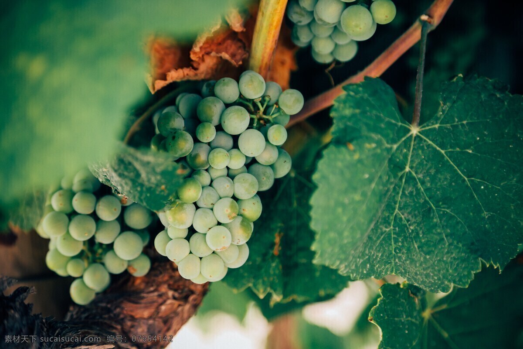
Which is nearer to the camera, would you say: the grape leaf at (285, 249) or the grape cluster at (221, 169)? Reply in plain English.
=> The grape cluster, I think.
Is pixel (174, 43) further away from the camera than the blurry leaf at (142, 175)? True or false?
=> True.
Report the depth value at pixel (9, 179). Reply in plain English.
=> Close to 0.234 meters.
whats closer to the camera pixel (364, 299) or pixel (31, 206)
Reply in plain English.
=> Pretty sure it's pixel (31, 206).
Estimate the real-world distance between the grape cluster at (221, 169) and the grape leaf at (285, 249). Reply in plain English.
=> About 0.100 meters apart.
